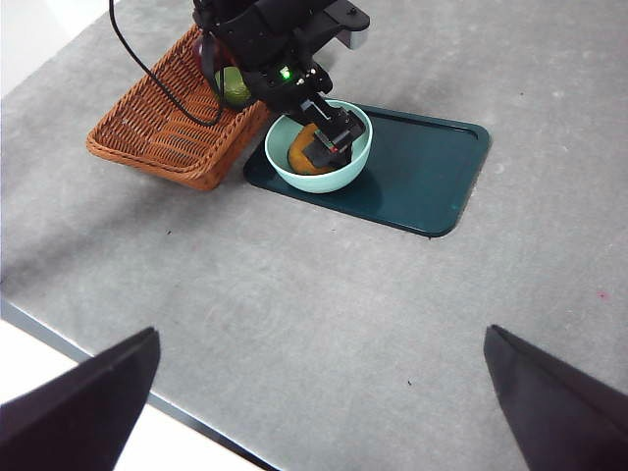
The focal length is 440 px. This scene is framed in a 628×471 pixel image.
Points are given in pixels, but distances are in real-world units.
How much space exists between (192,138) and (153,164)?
4.39 inches

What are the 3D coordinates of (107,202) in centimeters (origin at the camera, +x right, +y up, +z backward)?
(-27.6, 4.1, -57.2)

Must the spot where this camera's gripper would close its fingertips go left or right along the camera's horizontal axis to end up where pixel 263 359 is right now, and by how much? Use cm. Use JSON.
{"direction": "left", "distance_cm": 5.6}

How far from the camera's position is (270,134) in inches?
19.41

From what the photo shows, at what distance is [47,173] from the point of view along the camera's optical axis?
626 mm

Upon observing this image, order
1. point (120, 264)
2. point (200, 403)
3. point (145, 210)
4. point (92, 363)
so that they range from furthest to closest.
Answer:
point (145, 210), point (120, 264), point (200, 403), point (92, 363)

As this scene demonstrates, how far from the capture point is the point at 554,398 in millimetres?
91

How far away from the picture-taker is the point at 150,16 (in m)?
0.827

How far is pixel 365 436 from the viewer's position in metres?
0.365

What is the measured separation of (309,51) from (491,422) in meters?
0.350

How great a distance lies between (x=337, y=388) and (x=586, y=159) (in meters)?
0.355

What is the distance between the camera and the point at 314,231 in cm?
48.9

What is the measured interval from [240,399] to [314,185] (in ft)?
0.733

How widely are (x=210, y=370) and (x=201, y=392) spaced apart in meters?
0.020

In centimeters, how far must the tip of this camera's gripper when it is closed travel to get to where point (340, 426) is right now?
28.2

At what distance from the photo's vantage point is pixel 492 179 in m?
0.483

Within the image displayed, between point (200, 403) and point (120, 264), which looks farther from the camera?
point (120, 264)

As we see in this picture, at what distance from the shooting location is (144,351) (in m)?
0.114

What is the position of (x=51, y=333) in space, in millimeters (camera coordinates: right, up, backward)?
(-292, -107, -480)

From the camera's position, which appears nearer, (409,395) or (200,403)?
(409,395)

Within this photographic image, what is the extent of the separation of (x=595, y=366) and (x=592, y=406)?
339 mm

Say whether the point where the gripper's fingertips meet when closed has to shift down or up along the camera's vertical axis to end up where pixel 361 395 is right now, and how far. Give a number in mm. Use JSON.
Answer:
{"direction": "down", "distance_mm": 110}

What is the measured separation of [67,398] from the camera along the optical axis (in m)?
0.085

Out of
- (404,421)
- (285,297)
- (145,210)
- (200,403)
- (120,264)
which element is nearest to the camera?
(404,421)

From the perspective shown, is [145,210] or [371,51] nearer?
[145,210]

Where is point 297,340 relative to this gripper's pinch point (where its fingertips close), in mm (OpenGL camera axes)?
(-24, -72, -298)

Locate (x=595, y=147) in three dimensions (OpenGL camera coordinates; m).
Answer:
(0.296, 0.094, -0.482)
